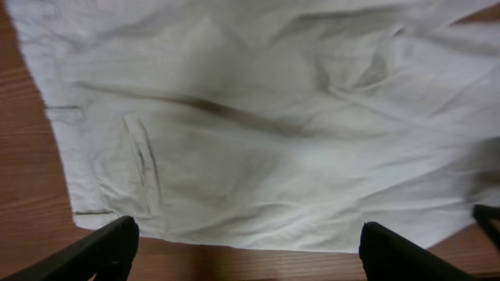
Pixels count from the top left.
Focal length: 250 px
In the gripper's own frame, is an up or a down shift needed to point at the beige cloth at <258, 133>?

Down

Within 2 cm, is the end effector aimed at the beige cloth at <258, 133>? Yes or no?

No

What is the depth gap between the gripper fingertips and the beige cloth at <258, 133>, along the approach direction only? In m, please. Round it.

Approximately 0.19 m

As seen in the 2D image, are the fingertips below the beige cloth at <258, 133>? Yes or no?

Yes

